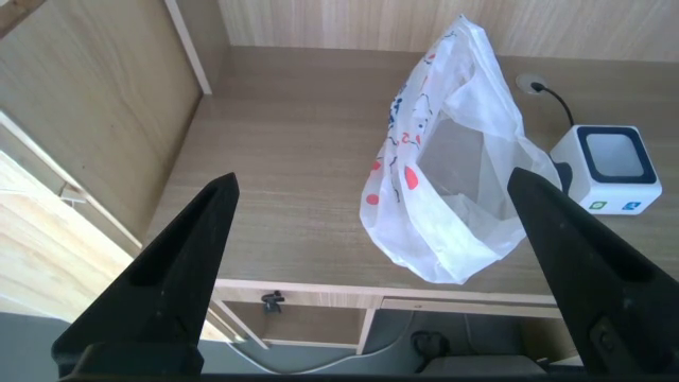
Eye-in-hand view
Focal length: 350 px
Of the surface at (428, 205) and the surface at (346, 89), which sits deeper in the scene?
The surface at (346, 89).
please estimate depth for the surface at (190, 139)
54.6 cm.
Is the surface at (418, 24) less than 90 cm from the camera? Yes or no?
Yes.
